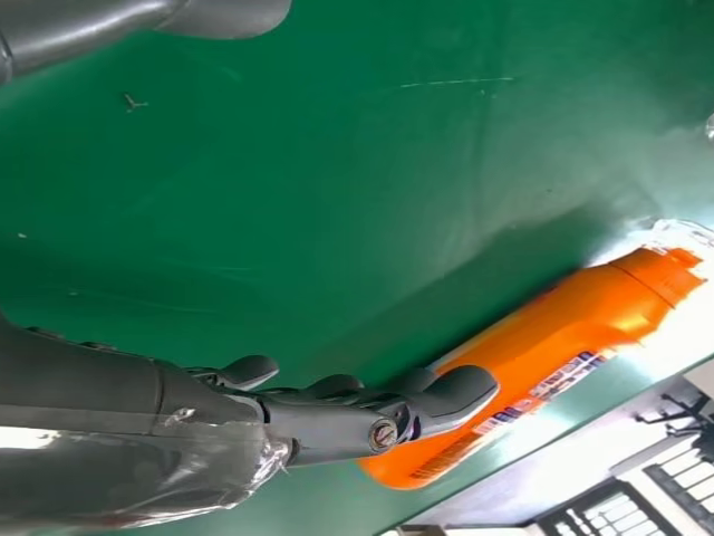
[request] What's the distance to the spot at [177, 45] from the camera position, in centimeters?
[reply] The camera is 13.1 centimeters from the spot at [177, 45].
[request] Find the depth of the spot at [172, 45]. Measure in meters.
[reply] 0.130 meters.
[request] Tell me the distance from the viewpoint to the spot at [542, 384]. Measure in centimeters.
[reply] Maybe 28.5 centimeters.
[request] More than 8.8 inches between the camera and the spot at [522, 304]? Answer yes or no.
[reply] yes
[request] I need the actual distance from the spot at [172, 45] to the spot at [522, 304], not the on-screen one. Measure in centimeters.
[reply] Around 25.0 centimeters, point to point.
